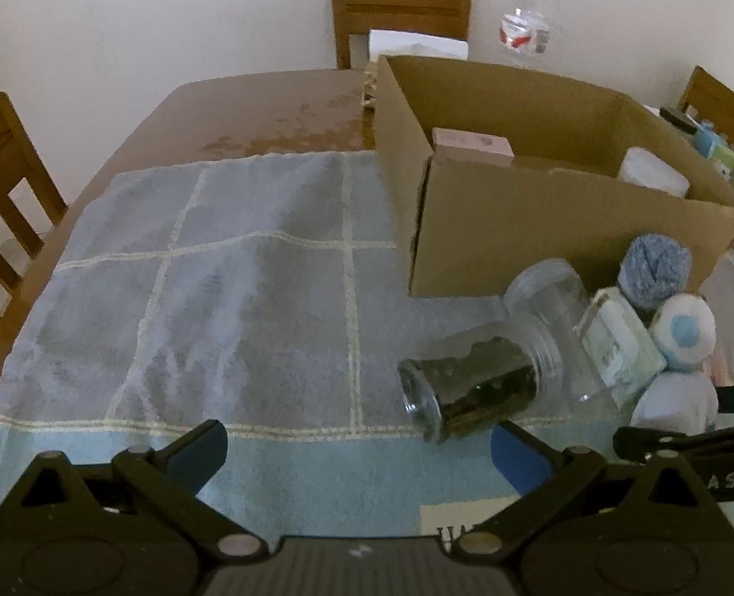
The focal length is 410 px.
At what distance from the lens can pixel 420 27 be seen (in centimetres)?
95.3

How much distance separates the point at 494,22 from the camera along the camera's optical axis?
3.188 feet

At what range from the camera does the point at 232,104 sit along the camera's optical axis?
0.522 meters

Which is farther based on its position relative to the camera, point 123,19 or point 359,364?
point 123,19

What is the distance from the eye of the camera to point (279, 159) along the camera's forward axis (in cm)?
39.2

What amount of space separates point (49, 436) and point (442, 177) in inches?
10.91

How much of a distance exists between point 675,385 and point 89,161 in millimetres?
1637

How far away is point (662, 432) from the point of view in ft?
0.484

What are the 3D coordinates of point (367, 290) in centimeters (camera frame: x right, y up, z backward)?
(0.0, 0.5, -27.8)

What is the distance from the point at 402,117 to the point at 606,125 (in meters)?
0.301

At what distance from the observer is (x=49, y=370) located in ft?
0.709

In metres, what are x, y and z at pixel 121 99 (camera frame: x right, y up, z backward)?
(-0.785, 0.661, -1.038)

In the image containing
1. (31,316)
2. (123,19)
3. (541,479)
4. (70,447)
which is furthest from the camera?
(123,19)

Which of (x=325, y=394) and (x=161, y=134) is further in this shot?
(x=161, y=134)

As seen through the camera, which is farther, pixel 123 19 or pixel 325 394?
pixel 123 19

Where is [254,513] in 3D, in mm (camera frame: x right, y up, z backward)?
(-55, -104, -174)

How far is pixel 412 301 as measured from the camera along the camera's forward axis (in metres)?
0.272

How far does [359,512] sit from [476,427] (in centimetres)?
7.2

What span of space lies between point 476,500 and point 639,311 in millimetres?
160

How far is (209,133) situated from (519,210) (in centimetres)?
40.1

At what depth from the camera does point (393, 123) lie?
0.947ft

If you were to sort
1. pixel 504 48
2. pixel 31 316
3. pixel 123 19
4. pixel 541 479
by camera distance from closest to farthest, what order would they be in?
1. pixel 541 479
2. pixel 31 316
3. pixel 504 48
4. pixel 123 19

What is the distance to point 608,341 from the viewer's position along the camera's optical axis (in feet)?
0.709
